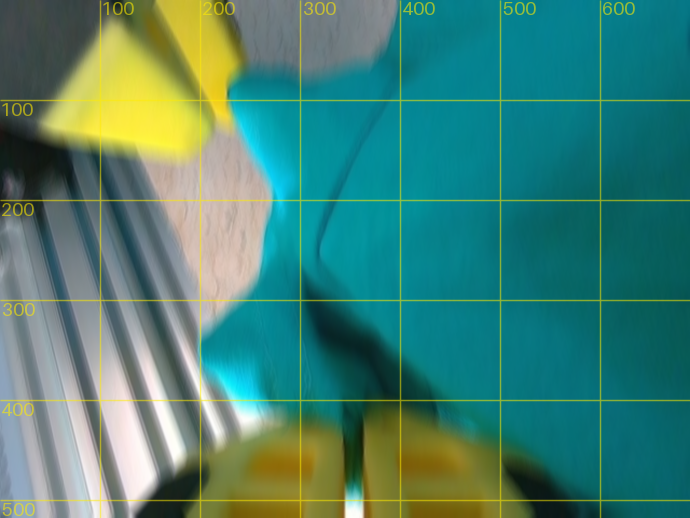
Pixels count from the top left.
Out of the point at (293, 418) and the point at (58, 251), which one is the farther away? The point at (58, 251).
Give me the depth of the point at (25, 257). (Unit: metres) 0.273 m.
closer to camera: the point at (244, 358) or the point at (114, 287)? The point at (244, 358).
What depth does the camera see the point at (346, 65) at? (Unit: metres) 0.241 m.
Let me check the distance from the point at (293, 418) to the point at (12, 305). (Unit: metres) 0.274 m.
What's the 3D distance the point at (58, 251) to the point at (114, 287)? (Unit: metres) 0.059 m.
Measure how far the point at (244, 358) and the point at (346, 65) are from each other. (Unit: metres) 0.206 m.
